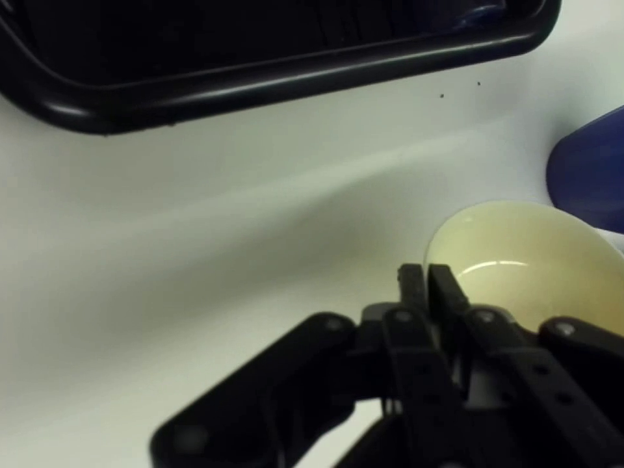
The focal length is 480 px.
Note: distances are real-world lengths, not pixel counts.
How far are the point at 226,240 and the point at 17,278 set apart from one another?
0.236ft

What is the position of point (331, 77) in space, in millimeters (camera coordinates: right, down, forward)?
(7, -59, 179)

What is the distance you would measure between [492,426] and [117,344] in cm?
13.8

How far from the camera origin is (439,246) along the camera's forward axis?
0.175m

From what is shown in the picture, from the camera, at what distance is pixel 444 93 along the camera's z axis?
229mm

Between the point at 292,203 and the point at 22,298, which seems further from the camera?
the point at 292,203

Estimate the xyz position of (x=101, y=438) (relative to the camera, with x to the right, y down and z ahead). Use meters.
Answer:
(-0.076, 0.074, 0.176)

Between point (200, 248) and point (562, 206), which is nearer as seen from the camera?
point (200, 248)

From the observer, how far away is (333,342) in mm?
114

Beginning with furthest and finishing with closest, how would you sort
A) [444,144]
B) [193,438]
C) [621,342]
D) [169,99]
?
[444,144], [169,99], [621,342], [193,438]

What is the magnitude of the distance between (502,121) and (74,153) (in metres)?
0.197

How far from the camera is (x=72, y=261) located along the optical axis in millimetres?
173

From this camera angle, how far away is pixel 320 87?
17.9cm

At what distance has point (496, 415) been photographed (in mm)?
92

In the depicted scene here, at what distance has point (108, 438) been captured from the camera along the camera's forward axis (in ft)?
0.581

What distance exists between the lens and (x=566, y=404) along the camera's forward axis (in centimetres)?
8.5

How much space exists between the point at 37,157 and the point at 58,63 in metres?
0.033

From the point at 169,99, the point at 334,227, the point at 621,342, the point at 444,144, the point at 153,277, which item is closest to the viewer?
the point at 621,342

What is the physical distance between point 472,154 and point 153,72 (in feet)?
0.495

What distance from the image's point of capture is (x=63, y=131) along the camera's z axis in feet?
0.566

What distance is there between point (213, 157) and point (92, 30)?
6.0cm

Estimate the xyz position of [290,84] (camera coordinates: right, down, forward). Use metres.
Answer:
(-0.008, -0.054, 0.173)

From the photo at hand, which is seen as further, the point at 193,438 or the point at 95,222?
the point at 95,222
